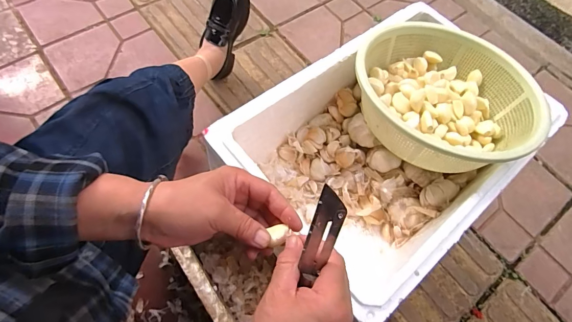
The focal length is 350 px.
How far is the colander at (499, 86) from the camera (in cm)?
49.1
